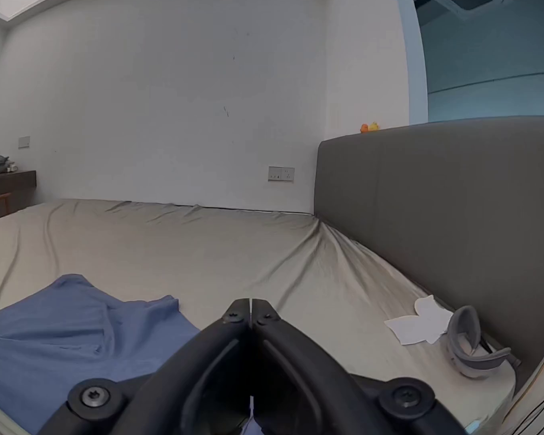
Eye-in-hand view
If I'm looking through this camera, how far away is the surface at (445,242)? 50.8 centimetres or so.
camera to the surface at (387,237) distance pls The camera is 77.8 centimetres from the surface at (387,237).
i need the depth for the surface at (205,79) Roughly 127.9 centimetres from the viewpoint.
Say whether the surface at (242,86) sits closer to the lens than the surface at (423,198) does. no
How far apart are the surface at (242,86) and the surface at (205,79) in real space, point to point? 25.1 centimetres or so.
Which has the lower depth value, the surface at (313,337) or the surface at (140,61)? The surface at (313,337), by the look of it.
